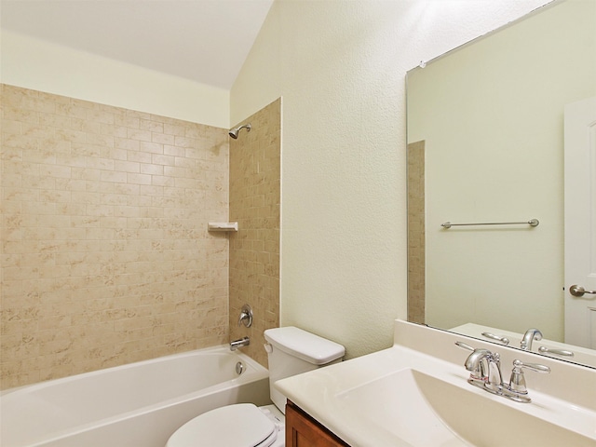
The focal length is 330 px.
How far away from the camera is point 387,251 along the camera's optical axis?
4.26ft

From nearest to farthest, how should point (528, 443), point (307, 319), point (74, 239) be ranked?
1. point (528, 443)
2. point (307, 319)
3. point (74, 239)

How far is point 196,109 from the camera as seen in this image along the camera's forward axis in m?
2.52

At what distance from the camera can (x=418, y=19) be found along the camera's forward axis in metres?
1.19

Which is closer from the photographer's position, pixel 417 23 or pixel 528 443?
pixel 528 443

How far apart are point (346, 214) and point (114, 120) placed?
1.73 meters

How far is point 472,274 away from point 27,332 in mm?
2375

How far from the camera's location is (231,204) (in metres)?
2.59

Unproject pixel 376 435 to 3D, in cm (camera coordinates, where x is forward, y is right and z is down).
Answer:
(68, 16, 44)

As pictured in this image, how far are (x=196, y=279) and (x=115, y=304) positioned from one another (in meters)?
0.55

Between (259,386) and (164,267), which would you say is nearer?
(259,386)

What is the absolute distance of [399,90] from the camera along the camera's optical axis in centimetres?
126

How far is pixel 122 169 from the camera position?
2.21 meters

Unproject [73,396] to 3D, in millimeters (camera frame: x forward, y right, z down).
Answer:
(1964, -1347, 1035)

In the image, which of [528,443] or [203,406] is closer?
[528,443]

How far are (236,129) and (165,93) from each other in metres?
0.61

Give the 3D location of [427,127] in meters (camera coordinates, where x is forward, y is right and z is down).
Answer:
(1.17, 0.46, -0.34)

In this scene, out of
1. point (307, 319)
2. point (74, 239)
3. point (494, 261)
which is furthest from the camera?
point (74, 239)

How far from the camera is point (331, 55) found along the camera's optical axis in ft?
5.20

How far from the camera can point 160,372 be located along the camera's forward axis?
2.25 metres

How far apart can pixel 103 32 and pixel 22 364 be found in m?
2.04

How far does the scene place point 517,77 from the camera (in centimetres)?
94

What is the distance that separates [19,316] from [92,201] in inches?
30.4
